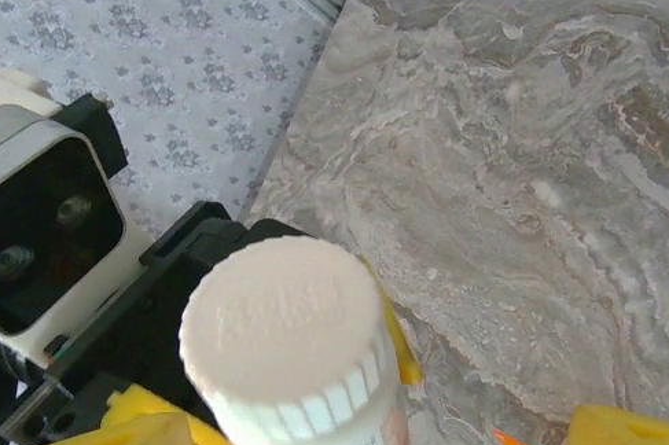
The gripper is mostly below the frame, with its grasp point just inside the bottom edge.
Q: Am I to the right of the round white cap, meaning I should slide left?
(1) No
(2) Yes
A: (2) Yes
Q: Depth to the round white cap, please.
(1) 10 cm
(2) 6 cm
A: (1) 10 cm
